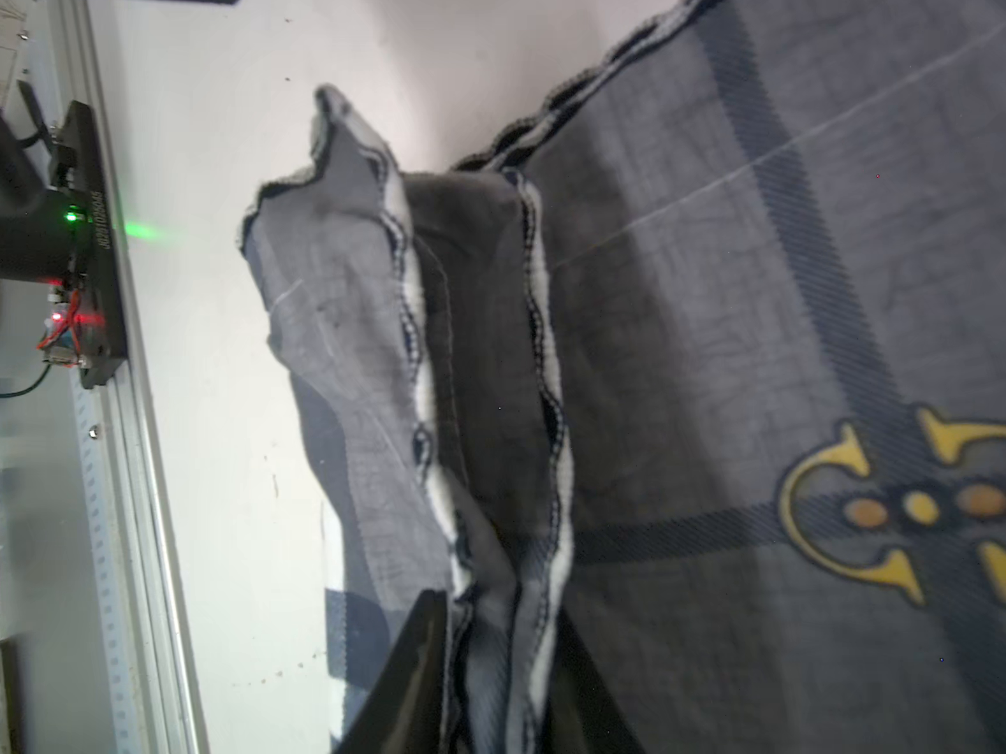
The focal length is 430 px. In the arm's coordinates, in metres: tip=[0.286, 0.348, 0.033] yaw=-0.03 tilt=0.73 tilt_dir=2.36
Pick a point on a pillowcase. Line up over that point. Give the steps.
Pillowcase: at (722, 320)
Where the gripper would land: (531, 570)
Offset right in the picture ≈ 0.045 m
Offset up in the picture ≈ 0.060 m
Picture right, in the arm's axes = (cos(yaw), sin(yaw)) = (cos(-0.03), sin(-0.03)) = (1.000, -0.030)
Picture up, in the arm's axes = (-sin(yaw), cos(yaw)) = (0.030, 1.000)
Move = offset right · picture right + offset up · picture up = 0.045 · (1.000, -0.030) + 0.060 · (0.030, 1.000) = (0.047, 0.059) m
Target = tip + move = (0.286, 0.348) + (0.047, 0.059) = (0.333, 0.407) m
Distance to move = √(0.047² + 0.059²) = 0.075 m
Lined up before the move (within 0.02 m)? 0.075 ≥ 0.02, so no
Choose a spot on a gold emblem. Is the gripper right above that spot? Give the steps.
Gold emblem: at (922, 506)
Where the gripper would land: (531, 570)
Offset right in the picture ≈ 0.075 m
Offset up in the picture ≈ 0.028 m
Picture right, in the arm's axes = (cos(yaw), sin(yaw)) = (cos(-0.03), sin(-0.03)) = (1.000, -0.030)
Picture up, in the arm's axes = (-sin(yaw), cos(yaw)) = (0.030, 1.000)
Move = offset right · picture right + offset up · picture up = 0.075 · (1.000, -0.030) + 0.028 · (0.030, 1.000) = (0.076, 0.026) m
Target = tip + move = (0.286, 0.348) + (0.076, 0.026) = (0.362, 0.374) m
Distance to move = √(0.076² + 0.026²) = 0.080 m
Lined up (within 0.02 m)? 0.080 ≥ 0.02, so no
